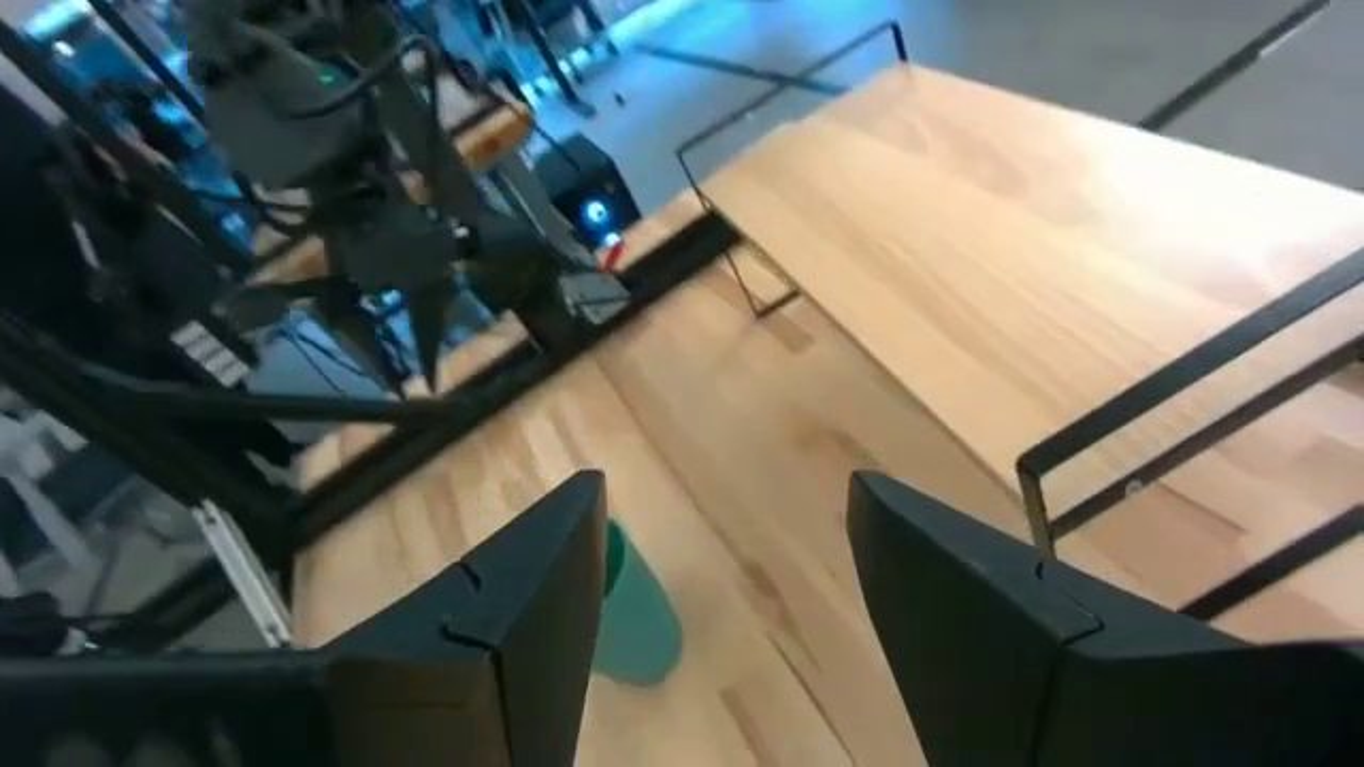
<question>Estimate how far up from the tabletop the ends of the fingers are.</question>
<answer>30.8 centimeters</answer>
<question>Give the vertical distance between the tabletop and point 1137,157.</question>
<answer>15.0 centimeters</answer>
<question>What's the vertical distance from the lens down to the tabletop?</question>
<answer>39.1 centimeters</answer>
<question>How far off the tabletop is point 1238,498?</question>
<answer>0.0 centimeters</answer>
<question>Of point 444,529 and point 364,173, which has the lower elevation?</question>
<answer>point 444,529</answer>
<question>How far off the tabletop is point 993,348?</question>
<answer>14.8 centimeters</answer>
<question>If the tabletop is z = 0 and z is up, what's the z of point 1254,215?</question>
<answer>15.1 centimeters</answer>
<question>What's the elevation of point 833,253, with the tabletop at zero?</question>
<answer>14.9 centimeters</answer>
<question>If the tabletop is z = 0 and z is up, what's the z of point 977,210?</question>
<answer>14.9 centimeters</answer>
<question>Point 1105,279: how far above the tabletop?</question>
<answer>15.0 centimeters</answer>
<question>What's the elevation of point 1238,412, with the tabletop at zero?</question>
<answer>14.6 centimeters</answer>
